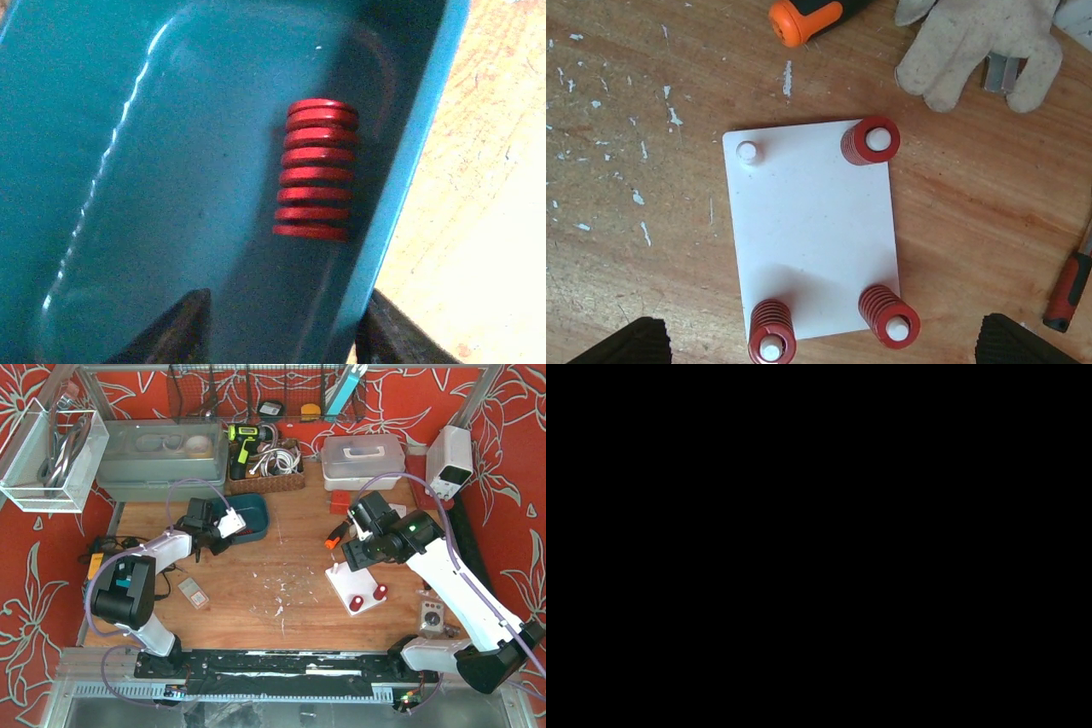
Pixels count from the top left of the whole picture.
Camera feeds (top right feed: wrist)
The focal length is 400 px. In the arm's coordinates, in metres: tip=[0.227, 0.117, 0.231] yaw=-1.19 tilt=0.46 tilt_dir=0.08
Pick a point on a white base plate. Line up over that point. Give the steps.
White base plate: pixel (814, 219)
Spot straight below the gripper: (787, 234)
Offset right in the image ≈ 0.020 m
Offset up in the image ≈ 0.010 m
Image right, in the arm's axes = (cos(yaw), sin(yaw)) = (cos(-1.19), sin(-1.19)) = (0.372, -0.928)
Image up, in the arm's axes = (-sin(yaw), cos(yaw)) = (0.928, 0.372)
Move = offset right × image right + offset up × image up = 0.020 × (0.372, -0.928) + 0.010 × (0.928, 0.372) = (0.017, -0.015) m
Goal = tip + move = (0.227, 0.117) + (0.017, -0.015) = (0.244, 0.102) m
Length of the move = √(0.017² + (-0.015)²) = 0.023 m
Lined up already (within 0.02 m)? 0.023 ≥ 0.02, so no
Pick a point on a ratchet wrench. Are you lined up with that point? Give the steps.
Ratchet wrench: pixel (1090, 250)
Spot straight below the gripper: (787, 234)
Offset right in the image ≈ 0.252 m
Offset up in the image ≈ -0.020 m
Image right, in the arm's axes = (cos(yaw), sin(yaw)) = (cos(-1.19), sin(-1.19)) = (0.372, -0.928)
Image up, in the arm's axes = (-sin(yaw), cos(yaw)) = (0.928, 0.372)
Move = offset right × image right + offset up × image up = 0.252 × (0.372, -0.928) + (-0.020) × (0.928, 0.372) = (0.075, -0.241) m
Goal = tip + move = (0.227, 0.117) + (0.075, -0.241) = (0.302, -0.124) m
Length of the move = √(0.075² + (-0.241)²) = 0.252 m
Lined up (within 0.02 m)? 0.252 ≥ 0.02, so no
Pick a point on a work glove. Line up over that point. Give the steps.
Work glove: pixel (987, 13)
Spot straight below the gripper: (787, 234)
Offset right in the image ≈ 0.139 m
Offset up in the image ≈ 0.153 m
Image right, in the arm's axes = (cos(yaw), sin(yaw)) = (cos(-1.19), sin(-1.19)) = (0.372, -0.928)
Image up, in the arm's axes = (-sin(yaw), cos(yaw)) = (0.928, 0.372)
Move = offset right × image right + offset up × image up = 0.139 × (0.372, -0.928) + 0.153 × (0.928, 0.372) = (0.194, -0.072) m
Goal = tip + move = (0.227, 0.117) + (0.194, -0.072) = (0.421, 0.045) m
Length of the move = √(0.194² + (-0.072)²) = 0.207 m
Lined up already (within 0.02 m)? 0.207 ≥ 0.02, so no
